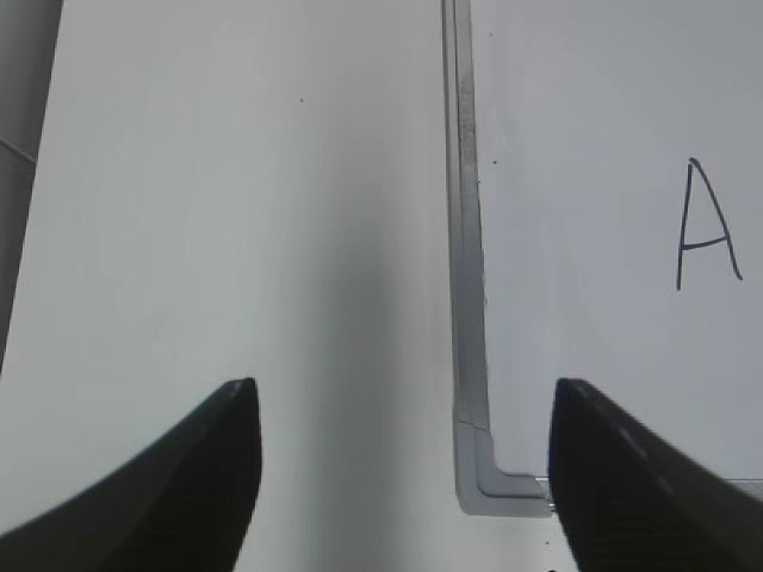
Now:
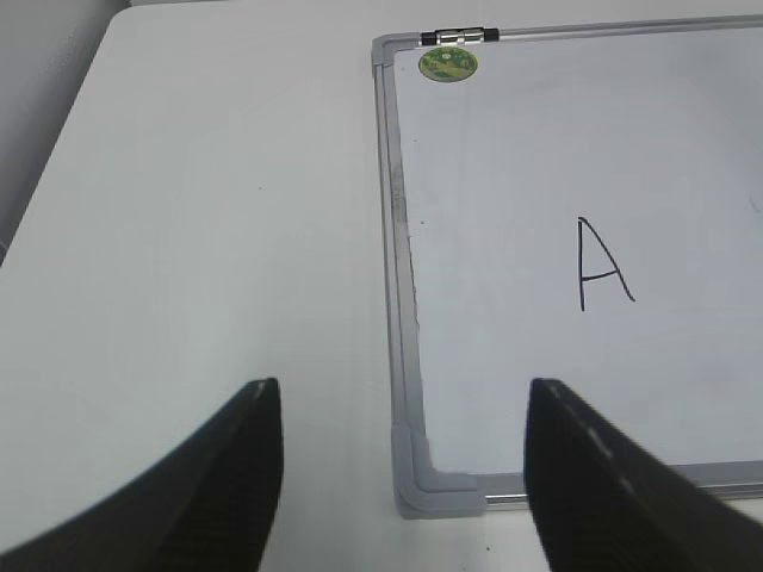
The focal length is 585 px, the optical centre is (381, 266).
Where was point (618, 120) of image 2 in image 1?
[761, 3]
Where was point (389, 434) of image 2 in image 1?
[451, 426]
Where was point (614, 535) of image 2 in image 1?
on the gripper
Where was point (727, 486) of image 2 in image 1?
out of view
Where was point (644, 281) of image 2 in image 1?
[758, 253]
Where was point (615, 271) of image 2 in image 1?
[725, 237]
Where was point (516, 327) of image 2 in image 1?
[597, 308]
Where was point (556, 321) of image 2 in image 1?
[644, 302]
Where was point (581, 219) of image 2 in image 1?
[692, 162]
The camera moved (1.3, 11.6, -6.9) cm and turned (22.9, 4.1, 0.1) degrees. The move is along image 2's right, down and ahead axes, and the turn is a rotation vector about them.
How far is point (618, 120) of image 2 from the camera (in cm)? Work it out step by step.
Same point in image 1: (761, 3)
Lens distortion: small
Without the rotation = (761, 3) rotated by (-22.9, -4.1, -0.1) degrees = (675, 257)
Shift in y = 257 - 120 = 137 px
Pixels from centre = 257 - 266 = -9 px
Depth = (focal length · move down - pixels from centre · move ahead) / shift = (585 · 11.6 - (-9) · (-6.9)) / 137 = (6786 - 62.1) / 137 = 6723.9 / 137 = 49.1 cm
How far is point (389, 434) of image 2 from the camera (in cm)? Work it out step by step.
Same point in image 1: (451, 426)
Lens distortion: small
Without the rotation = (451, 426) rotated by (-22.9, -4.1, -0.1) degrees = (420, 724)
Shift in y = 724 - 434 = 290 px
Pixels from centre = 724 - 266 = 458 px
Depth = (focal length · move down - pixels from centre · move ahead) / shift = (585 · 11.6 - 458 · (-6.9)) / 290 = (6786 - (-3160.2)) / 290 = 9946.2 / 290 = 34.3 cm
